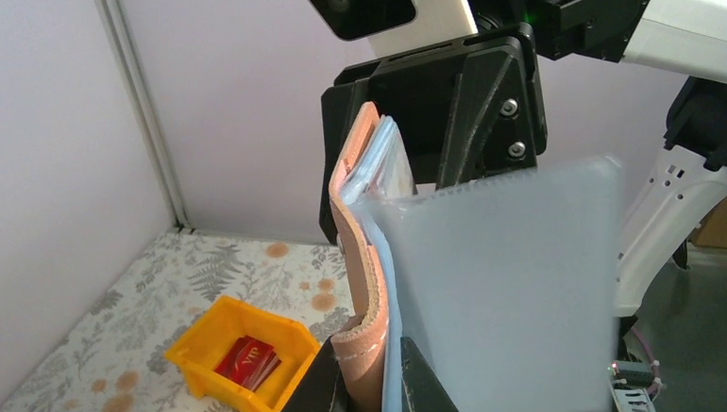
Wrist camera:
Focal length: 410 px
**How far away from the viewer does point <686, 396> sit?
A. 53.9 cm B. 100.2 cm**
A.

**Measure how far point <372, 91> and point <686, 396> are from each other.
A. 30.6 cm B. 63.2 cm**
B.

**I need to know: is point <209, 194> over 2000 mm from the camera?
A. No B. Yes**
A.

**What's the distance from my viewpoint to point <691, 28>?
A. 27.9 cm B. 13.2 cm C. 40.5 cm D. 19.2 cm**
A.

